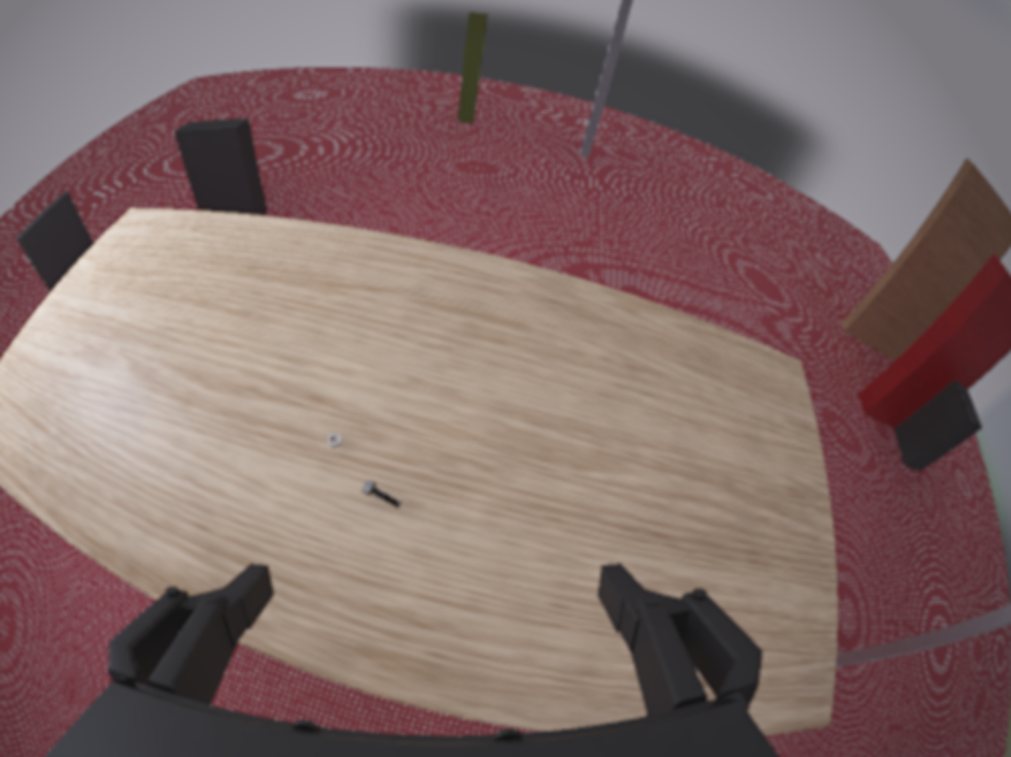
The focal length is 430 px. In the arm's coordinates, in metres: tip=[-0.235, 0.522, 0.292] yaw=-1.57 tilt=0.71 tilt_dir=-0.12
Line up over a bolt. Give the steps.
Bolt: pixel (377, 492)
Spot straight below the gripper: (421, 625)
Offset right in the image ≈ -0.043 m
Offset up in the image ≈ 0.121 m
Image right, in the arm's axes = (cos(yaw), sin(yaw)) = (cos(-1.57), sin(-1.57)) = (0.001, -1.000)
Image up, in the arm's axes = (-sin(yaw), cos(yaw)) = (1.000, 0.001)
Move = offset right × image right + offset up × image up = -0.043 × (0.001, -1.000) + 0.121 × (1.000, 0.001) = (0.121, 0.043) m
New position = tip + move = (-0.235, 0.522) + (0.121, 0.043) = (-0.114, 0.565) m
Distance to move = √(0.121² + 0.043²) = 0.128 m
Lined up already (within 0.02 m)? 0.128 ≥ 0.02, so no
